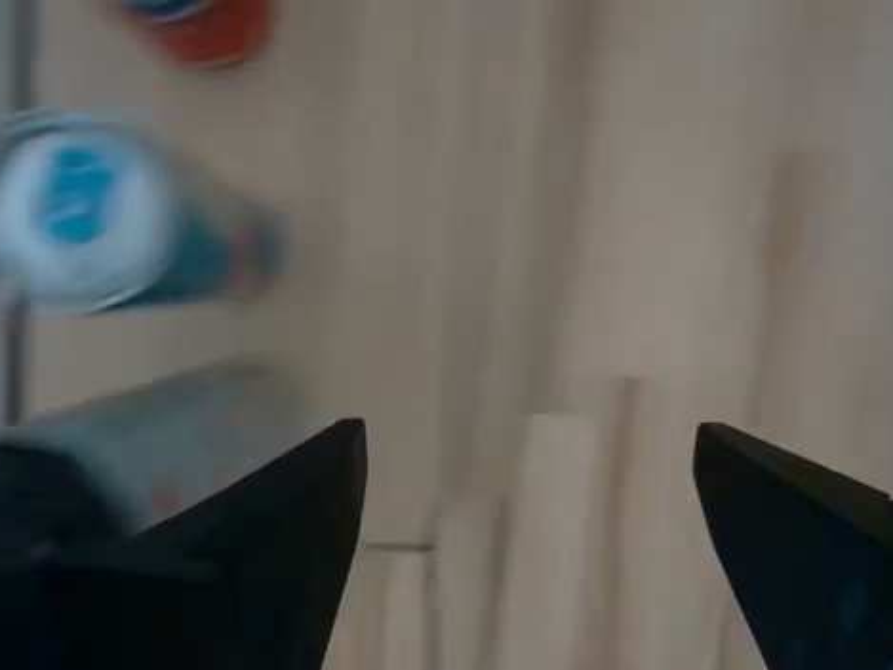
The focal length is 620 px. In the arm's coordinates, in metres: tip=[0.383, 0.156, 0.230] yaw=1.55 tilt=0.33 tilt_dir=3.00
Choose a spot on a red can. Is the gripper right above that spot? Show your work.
Red can: at (210, 31)
Where the gripper would land: (495, 374)
Error right in the image ≈ -0.116 m
Error up in the image ≈ 0.144 m
Image right, in the arm's axes = (cos(yaw), sin(yaw)) = (cos(1.55), sin(1.55)) = (0.021, 1.000)
Image up, in the arm's axes = (-sin(yaw), cos(yaw)) = (-1.000, 0.021)
Move = error right × image right + error up × image up = -0.116 × (0.021, 1.000) + 0.144 × (-1.000, 0.021) = (-0.146, -0.113) m
Goal = tip + move = (0.383, 0.156) + (-0.146, -0.113) = (0.237, 0.043) m
Distance to move = √((-0.146)² + (-0.113)²) = 0.185 m
Lined up (within 0.02 m)? 0.185 ≥ 0.02, so no
